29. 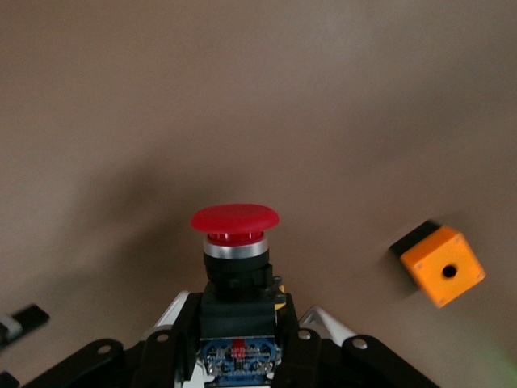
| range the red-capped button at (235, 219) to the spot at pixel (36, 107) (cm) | 37.0 |
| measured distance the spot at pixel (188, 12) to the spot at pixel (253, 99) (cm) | 12.4 |
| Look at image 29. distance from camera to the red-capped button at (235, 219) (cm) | 12.8 |
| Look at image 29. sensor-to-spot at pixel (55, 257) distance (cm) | 41.2 |
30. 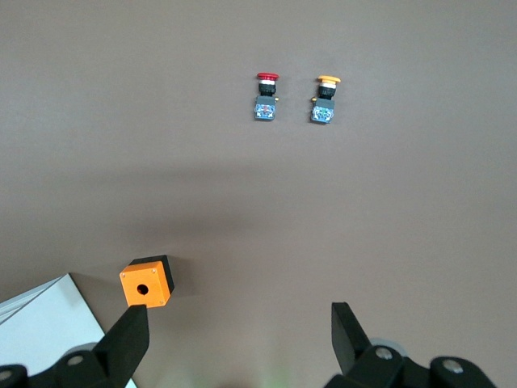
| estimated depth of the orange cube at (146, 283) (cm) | 57.4 |
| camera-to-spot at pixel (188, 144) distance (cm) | 58.3 |
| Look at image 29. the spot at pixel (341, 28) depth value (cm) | 37.9 |
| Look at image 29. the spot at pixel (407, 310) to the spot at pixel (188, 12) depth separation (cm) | 11.9 |
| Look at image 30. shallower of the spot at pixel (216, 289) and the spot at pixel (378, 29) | spot at pixel (378, 29) |
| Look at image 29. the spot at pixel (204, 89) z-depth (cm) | 38.2 |
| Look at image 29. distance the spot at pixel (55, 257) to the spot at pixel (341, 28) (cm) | 47.0 |
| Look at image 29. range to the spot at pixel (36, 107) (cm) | 36.9 |
